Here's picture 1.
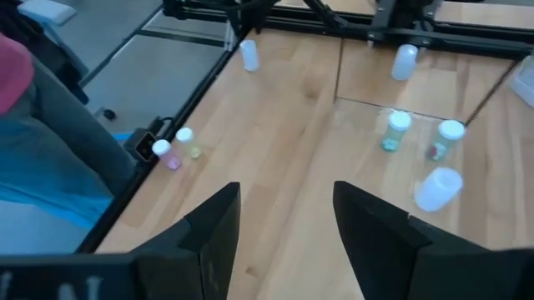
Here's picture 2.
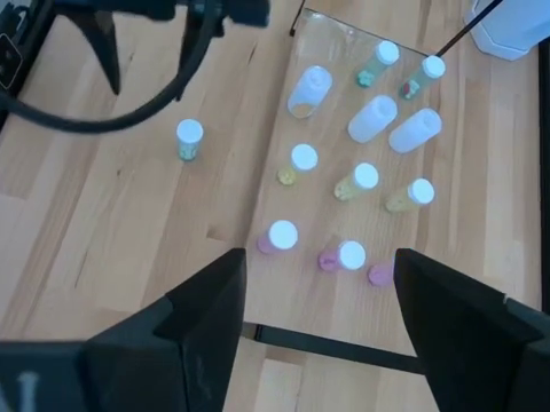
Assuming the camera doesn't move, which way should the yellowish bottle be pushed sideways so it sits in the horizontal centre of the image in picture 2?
left
